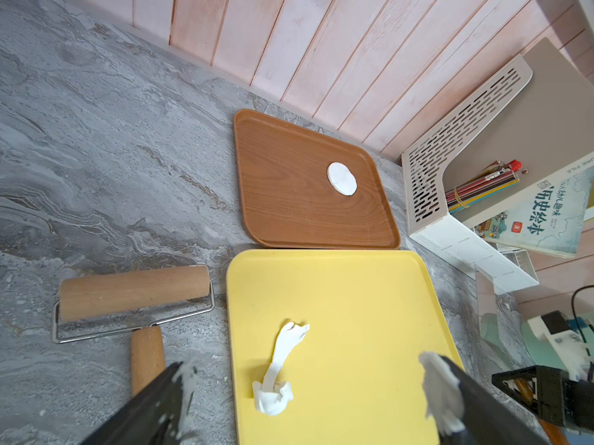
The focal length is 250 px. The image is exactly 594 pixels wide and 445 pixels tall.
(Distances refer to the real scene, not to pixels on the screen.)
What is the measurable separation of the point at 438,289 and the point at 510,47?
0.443 meters

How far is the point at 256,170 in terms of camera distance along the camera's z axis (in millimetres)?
368

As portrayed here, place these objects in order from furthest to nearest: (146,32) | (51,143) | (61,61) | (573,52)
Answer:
(573,52) → (146,32) → (61,61) → (51,143)

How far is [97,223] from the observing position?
24.6cm

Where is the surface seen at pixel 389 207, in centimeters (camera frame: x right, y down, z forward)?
(18.2, -2.6, 48.3)

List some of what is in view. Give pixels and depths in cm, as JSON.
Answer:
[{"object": "wooden hand roller", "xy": [133, 290], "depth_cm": 21.3}, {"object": "ragged white scrap", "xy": [273, 401], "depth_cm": 21.9}]

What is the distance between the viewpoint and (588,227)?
22.89 inches

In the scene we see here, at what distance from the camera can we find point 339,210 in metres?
0.421

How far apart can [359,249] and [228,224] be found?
21.2cm

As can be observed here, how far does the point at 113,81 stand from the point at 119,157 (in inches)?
4.30

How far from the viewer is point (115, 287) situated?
8.15 inches

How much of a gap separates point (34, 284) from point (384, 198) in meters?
0.486

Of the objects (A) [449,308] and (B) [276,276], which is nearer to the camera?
(B) [276,276]

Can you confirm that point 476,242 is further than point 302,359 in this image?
Yes

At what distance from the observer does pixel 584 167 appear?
33.2cm

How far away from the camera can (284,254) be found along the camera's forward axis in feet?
1.057

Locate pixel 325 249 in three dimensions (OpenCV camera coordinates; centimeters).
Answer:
(4.2, 3.7, 35.4)

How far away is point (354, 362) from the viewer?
30.9 cm
